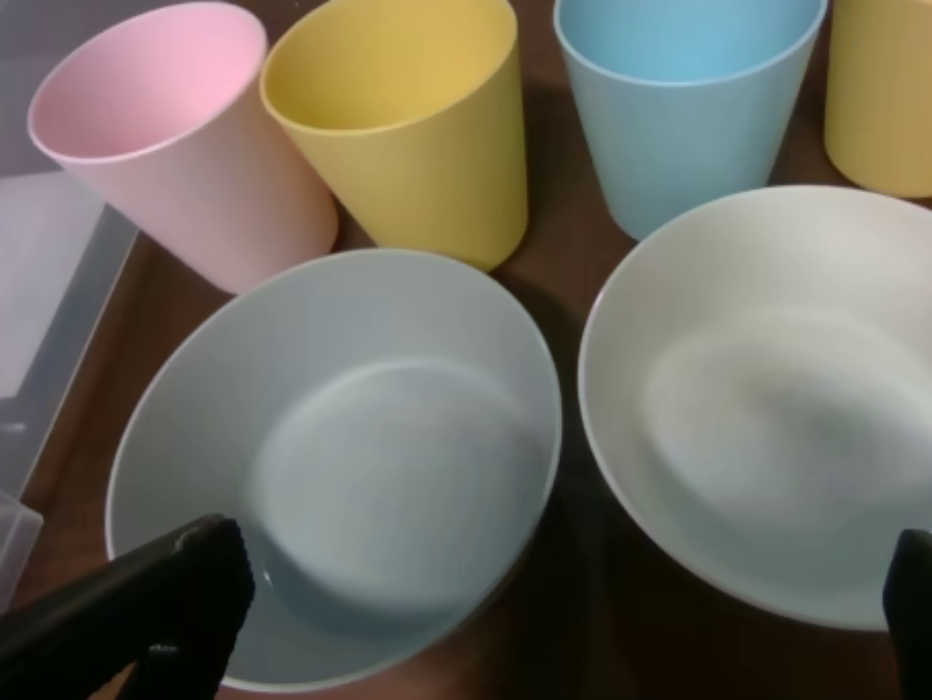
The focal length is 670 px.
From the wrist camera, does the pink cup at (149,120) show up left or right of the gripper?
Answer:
left
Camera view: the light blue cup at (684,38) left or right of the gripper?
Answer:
right
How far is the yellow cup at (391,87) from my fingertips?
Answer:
7.9 in
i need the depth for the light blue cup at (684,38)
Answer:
9.4 in
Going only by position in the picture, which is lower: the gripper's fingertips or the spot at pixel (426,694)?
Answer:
the spot at pixel (426,694)
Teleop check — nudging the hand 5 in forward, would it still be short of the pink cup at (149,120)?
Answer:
yes
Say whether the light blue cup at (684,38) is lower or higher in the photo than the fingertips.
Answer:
higher
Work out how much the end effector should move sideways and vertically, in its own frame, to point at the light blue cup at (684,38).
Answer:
right by 1.7 in and up by 2.7 in
